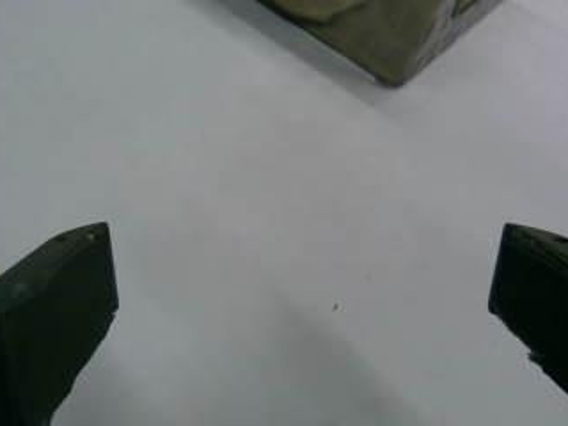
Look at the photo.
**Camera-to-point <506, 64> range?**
It's roughly 25cm from the lens.

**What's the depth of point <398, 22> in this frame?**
Its depth is about 20cm.

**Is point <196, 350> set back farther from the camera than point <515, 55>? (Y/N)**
N

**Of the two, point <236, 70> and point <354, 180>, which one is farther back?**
Point <236, 70> is further away.

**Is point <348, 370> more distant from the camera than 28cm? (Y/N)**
N

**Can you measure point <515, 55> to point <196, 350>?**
Roughly 26cm in a straight line.

